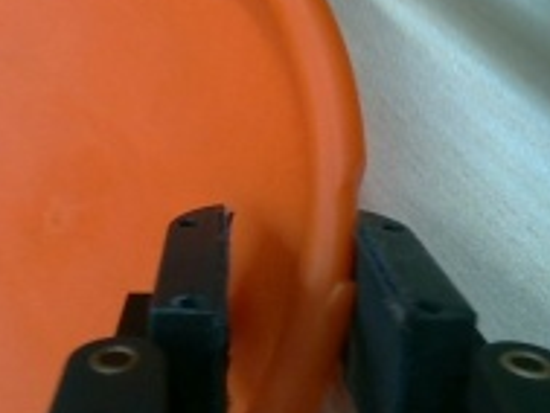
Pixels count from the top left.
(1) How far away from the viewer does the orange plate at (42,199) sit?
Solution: 14.0 cm.
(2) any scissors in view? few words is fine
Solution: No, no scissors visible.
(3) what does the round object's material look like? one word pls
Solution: Plastic
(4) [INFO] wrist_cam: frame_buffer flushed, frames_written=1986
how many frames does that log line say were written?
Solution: The log says 1986 frames were written.
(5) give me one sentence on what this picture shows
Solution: Two dark gripper fingers are positioned on either side of the rim of a round orange object, with a pale surface beside it.
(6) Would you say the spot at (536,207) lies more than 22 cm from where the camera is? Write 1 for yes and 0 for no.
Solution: 0
